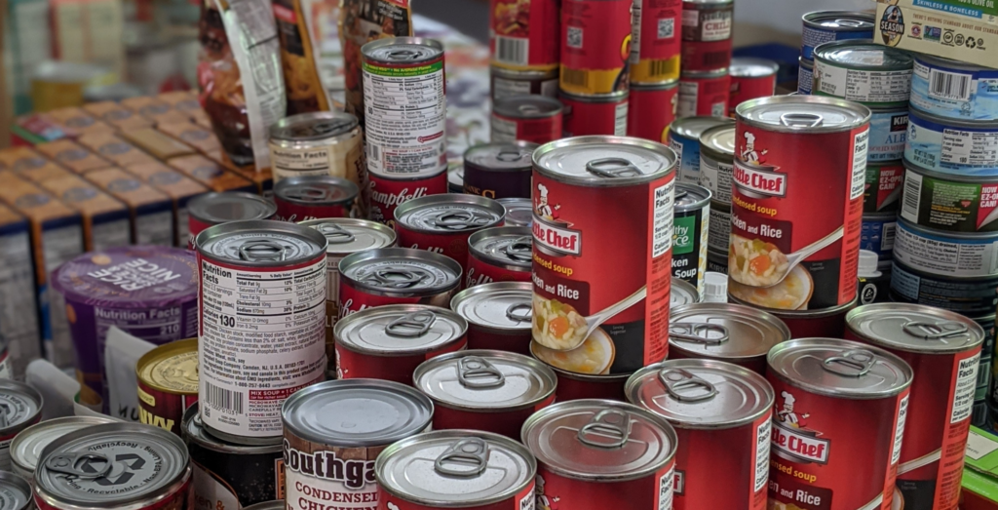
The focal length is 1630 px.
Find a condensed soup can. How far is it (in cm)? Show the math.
Position in the image: (265, 313)
Edge pixels: (244, 443), (272, 221)
Size in pixels = √((272 − 244)² + (443 − 221)²) = 224 px
Physical size ≈ 11.0 cm
Distance = focal length × physical size / size in pixels = 1630 × 11.0 / 224 = 80.0 cm
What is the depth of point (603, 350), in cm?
78.4
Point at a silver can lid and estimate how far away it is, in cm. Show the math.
Position in the image: (598, 439)
Edge pixels: (523, 433), (674, 445)
Size in pixels = √((674 − 523)² + (445 − 433)²) = 151 px
Physical size ≈ 6.8 cm
Distance = focal length × physical size / size in pixels = 1630 × 6.8 / 151 = 73.4 cm
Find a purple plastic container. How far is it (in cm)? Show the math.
Position in the image: (126, 300)
Edge pixels: (70, 329), (196, 266)
Size in pixels = √((196 − 70)² + (329 − 266)²) = 141 px
Physical size ≈ 9.4 cm
Distance = focal length × physical size / size in pixels = 1630 × 9.4 / 141 = 108.7 cm
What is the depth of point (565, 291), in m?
0.78
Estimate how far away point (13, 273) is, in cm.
123.6
